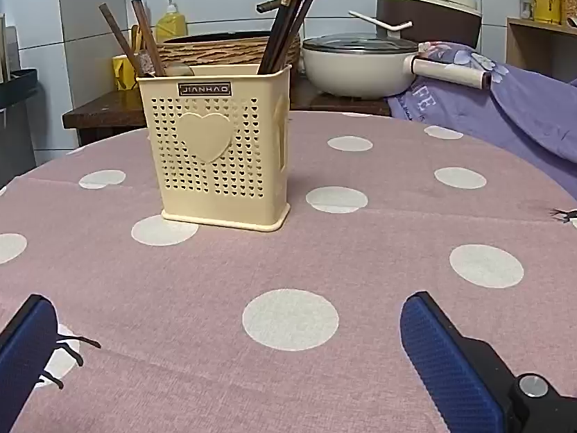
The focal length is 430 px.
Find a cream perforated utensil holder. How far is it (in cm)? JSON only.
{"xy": [218, 121], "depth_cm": 39.7}
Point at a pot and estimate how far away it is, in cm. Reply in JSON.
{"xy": [368, 67], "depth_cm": 86.8}
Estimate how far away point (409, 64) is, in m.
0.864
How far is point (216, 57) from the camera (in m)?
0.949
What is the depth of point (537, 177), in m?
0.473
